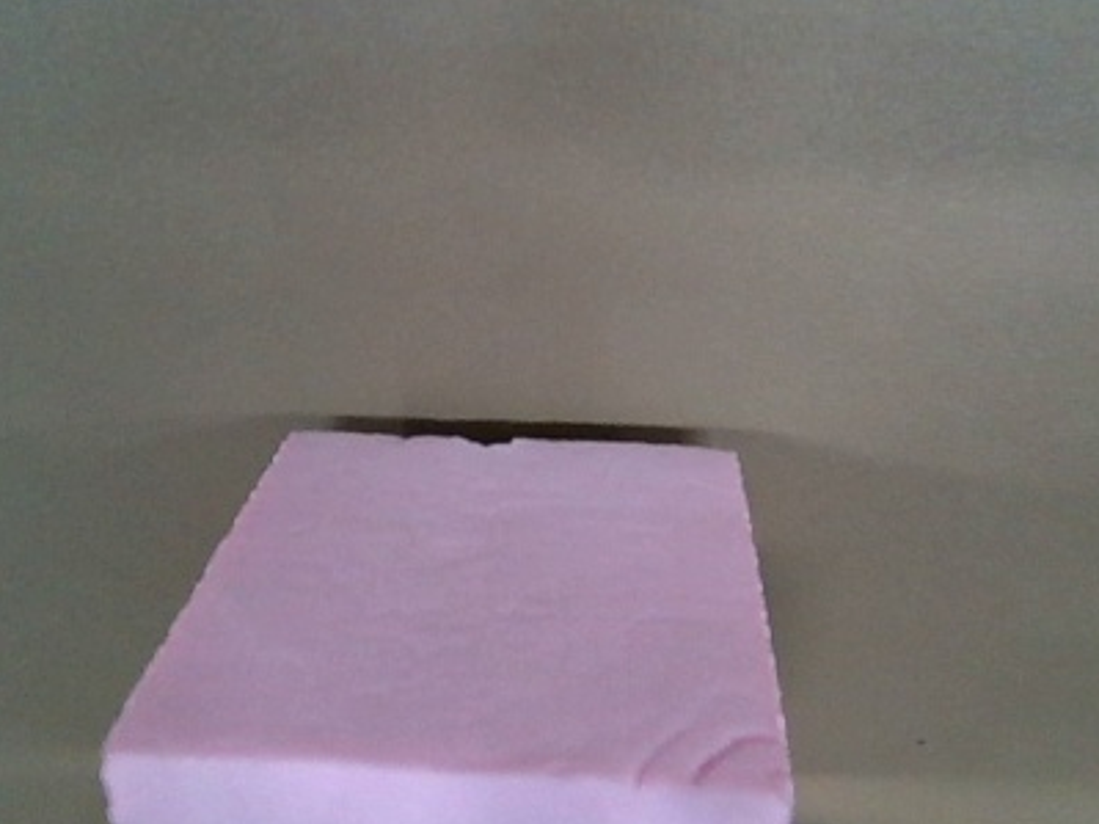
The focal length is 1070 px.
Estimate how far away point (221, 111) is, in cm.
13.3
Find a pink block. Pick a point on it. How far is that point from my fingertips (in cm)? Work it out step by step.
Where the fingertips would meet: pixel (490, 759), depth ≈ 16.4 cm
Pink block: pixel (447, 767), depth ≈ 9.8 cm
Ahead = object depth − fingertip depth = 9.8 − 16.4 = -6.6 cm
Right of the fingertips ≈ 0.0 cm
Down from the fingertips ≈ -2.3 cm
Straight-line distance = √(ahead² + right² + down²) = √((-6.6)² + 0.0² + (-2.3)²) = 7.0 cm
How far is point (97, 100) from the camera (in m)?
0.133
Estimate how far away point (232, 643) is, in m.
0.110
